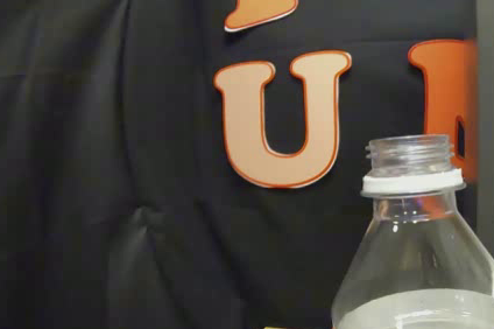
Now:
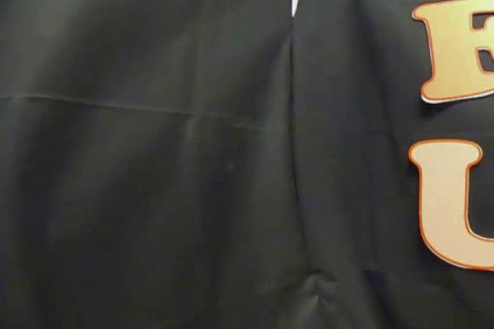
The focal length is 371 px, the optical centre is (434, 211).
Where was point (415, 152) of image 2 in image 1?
[219, 78]
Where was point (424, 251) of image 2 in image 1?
[233, 174]
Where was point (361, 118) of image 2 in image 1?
[179, 56]
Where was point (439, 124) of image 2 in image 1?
[242, 50]
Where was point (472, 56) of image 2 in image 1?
out of view
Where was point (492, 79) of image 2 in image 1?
[289, 2]
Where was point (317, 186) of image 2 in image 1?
[141, 123]
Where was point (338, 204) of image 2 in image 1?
[158, 138]
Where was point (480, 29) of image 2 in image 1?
out of view
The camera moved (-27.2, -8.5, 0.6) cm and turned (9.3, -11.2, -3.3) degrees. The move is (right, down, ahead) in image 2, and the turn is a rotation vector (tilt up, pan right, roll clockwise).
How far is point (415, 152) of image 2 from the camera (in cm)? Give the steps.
Same point in image 1: (219, 78)
Lens distortion: too large to triangulate
Depth ≈ 79.2 cm
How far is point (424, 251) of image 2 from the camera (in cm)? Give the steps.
Same point in image 1: (233, 174)
Lens distortion: too large to triangulate
Depth ≈ 80.4 cm
